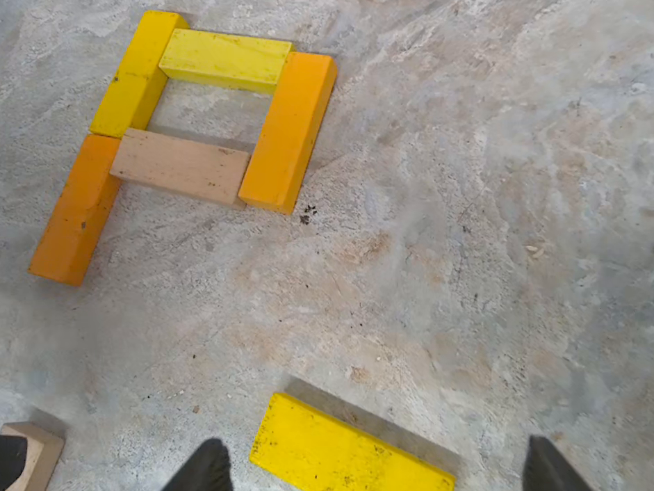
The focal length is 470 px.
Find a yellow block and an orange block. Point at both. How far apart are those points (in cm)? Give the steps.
Yellow block: at (372, 480), depth ≈ 20.6 cm
Orange block: at (61, 257), depth ≈ 28.1 cm
Gap in the image plane ≈ 20.3 cm
Depth gap = 28.1 - 20.6 = 7.5 cm
Total distance = √(gap in the image plane² + depth gap²) = √(20.3² + 7.5²) = 21.6 cm
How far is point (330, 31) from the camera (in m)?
0.313
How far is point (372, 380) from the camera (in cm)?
23.4
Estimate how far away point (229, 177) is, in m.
0.273
